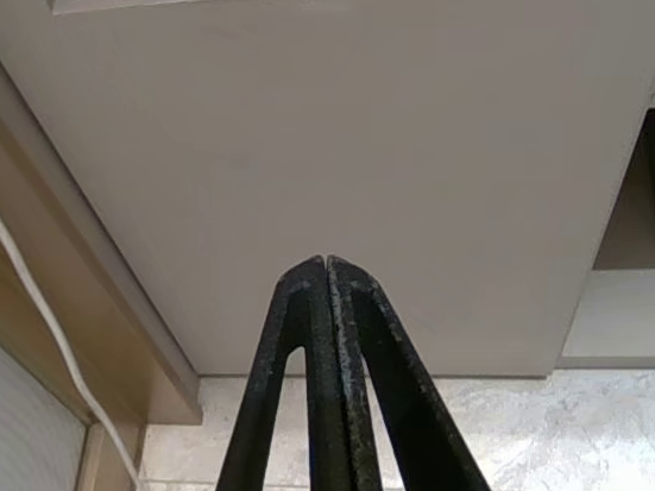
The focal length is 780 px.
**is the camera less than 200 cm away from the spot at column 555, row 446**
Yes

**Not the pixel distance, the real one: how far is the spot at column 175, row 27 from the spot at column 495, row 271?**
Best guess: 35.5 cm.

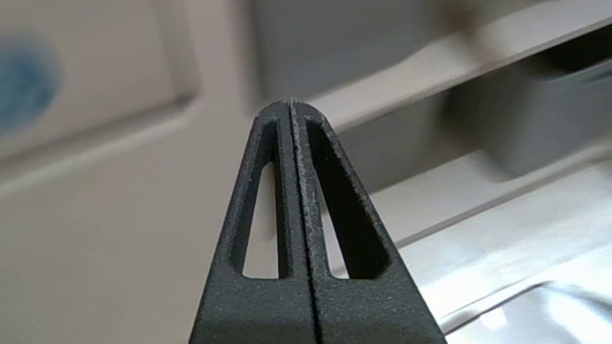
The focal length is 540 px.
**is the camera less than 200 cm away from the spot at column 408, row 179**
Yes

**Not the pixel distance, the real one: how far is the spot at column 7, row 139 from the spot at column 546, row 211?**
Best guess: 96.0 cm.

